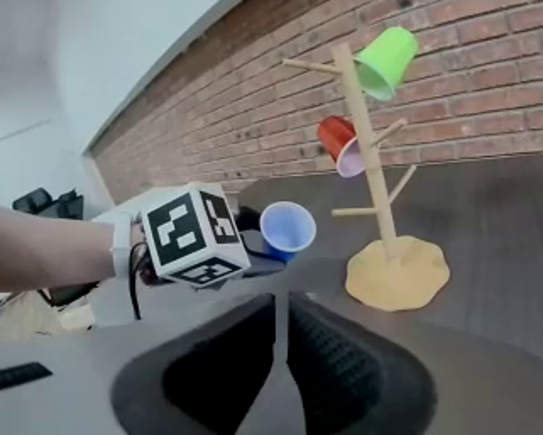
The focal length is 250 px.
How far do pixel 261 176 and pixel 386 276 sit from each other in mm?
866

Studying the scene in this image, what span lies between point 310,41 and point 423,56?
0.350 metres

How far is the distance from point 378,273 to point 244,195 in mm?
722

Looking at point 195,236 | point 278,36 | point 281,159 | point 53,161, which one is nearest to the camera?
point 195,236

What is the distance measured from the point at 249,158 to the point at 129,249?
966 millimetres

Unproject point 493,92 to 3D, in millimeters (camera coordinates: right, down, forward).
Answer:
(545, -282, 450)

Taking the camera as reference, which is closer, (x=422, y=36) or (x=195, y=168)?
(x=422, y=36)

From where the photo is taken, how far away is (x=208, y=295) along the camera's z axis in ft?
1.746

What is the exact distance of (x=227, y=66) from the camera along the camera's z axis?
937 millimetres

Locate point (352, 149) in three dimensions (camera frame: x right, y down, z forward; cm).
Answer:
(10.7, -8.7, 31.8)

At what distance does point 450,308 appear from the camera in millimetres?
294

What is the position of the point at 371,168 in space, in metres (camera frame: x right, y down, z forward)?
(0.127, -0.060, 0.307)

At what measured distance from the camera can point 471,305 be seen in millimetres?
281

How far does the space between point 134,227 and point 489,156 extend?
2.600ft

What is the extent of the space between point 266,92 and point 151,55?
0.653 metres

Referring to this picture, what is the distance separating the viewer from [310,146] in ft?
2.962

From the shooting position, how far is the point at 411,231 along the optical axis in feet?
1.508

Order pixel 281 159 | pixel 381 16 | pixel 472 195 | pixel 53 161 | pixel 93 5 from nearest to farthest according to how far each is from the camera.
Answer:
pixel 472 195 < pixel 381 16 < pixel 281 159 < pixel 93 5 < pixel 53 161

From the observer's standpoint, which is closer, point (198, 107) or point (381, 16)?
point (381, 16)

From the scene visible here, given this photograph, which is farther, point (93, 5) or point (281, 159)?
point (93, 5)

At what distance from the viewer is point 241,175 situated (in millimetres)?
1259

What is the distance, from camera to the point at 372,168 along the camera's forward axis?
306mm

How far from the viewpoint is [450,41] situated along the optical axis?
44.6cm
